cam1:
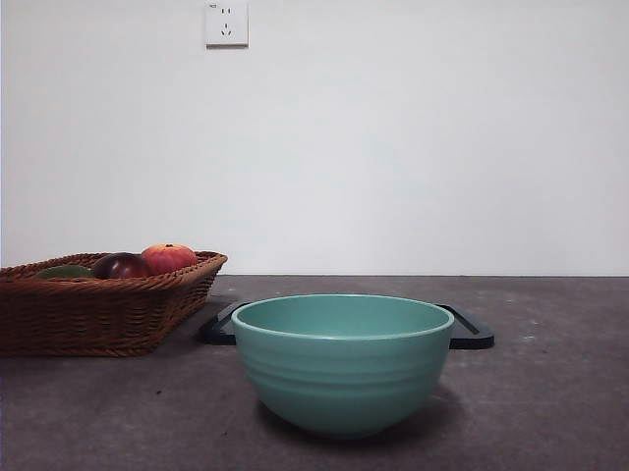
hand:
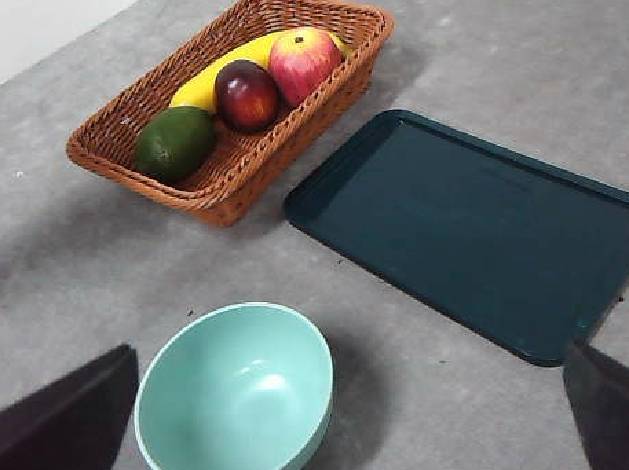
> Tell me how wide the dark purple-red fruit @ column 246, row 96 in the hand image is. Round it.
0.06 m
